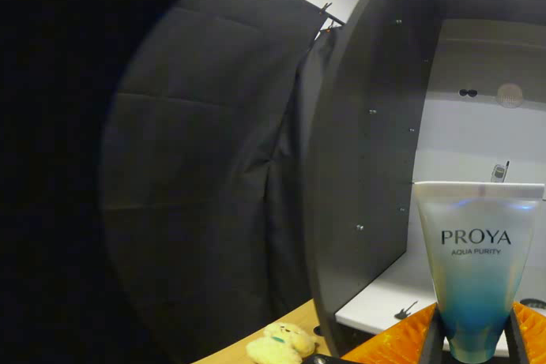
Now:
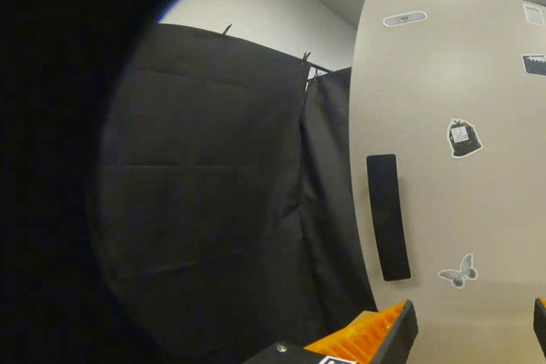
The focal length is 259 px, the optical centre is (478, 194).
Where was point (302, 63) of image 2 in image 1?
[319, 12]
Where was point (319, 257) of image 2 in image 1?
[277, 224]
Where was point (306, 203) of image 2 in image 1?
[279, 159]
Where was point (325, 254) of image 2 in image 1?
[285, 223]
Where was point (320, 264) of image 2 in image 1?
[277, 233]
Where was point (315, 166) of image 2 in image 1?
[299, 120]
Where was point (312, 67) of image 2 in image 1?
[329, 18]
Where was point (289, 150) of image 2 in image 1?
[276, 97]
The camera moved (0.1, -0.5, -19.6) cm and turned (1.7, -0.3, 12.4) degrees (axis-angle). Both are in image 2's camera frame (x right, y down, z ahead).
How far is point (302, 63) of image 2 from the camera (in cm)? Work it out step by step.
In image 1: (319, 12)
Lens distortion: too large to triangulate
Estimated depth ~ 93.9 cm
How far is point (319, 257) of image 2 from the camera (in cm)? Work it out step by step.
In image 1: (277, 224)
Lens distortion: too large to triangulate
Estimated depth ~ 89.4 cm
